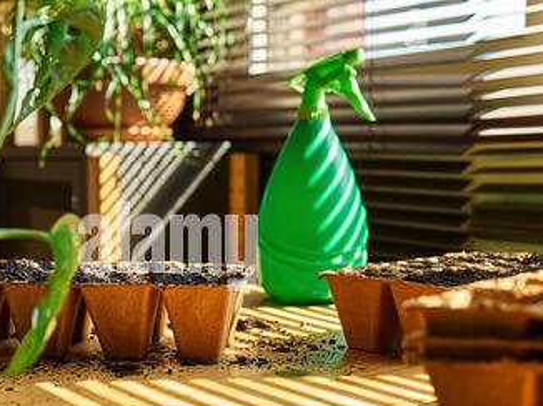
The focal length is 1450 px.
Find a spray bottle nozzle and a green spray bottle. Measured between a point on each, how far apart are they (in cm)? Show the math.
Spray bottle nozzle: at (332, 82), depth ≈ 143.7 cm
Green spray bottle: at (315, 192), depth ≈ 144.5 cm
Gap across the image ≈ 10.9 cm
Depth gap = 144.5 − 143.7 = 0.8 cm
Total distance = √(gap across the image² + depth gap²) = √(10.9² + 0.8²) = 10.9 cm
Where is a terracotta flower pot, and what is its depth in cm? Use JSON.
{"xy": [132, 115], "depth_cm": 204.1}
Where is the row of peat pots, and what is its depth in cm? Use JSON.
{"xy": [90, 303], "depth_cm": 117.5}
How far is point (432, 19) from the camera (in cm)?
174.4
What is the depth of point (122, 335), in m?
1.17
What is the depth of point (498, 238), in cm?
161.8
